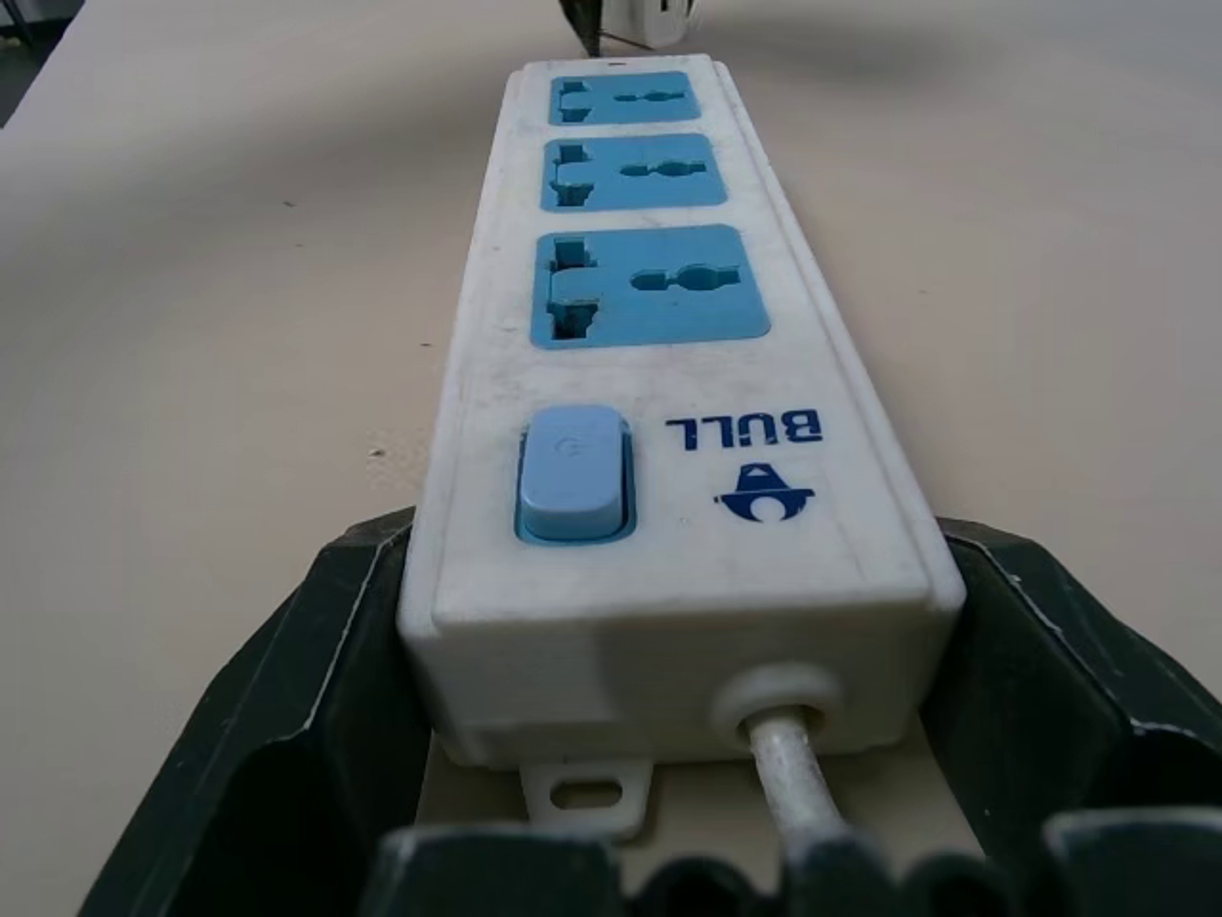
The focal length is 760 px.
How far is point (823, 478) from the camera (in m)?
0.081
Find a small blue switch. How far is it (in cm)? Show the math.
Location: (569, 486)
Endpoints: (522, 471), (626, 475)
Size in the image = √((626 - 522)² + (475 - 471)²) = 104 px
Actual size ≈ 1.1 cm
Distance from the camera = focal length · actual size / size in the image = 760 · 1.1 / 104 = 8.0 cm
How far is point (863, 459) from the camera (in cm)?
8.3
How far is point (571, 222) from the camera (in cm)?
12.7
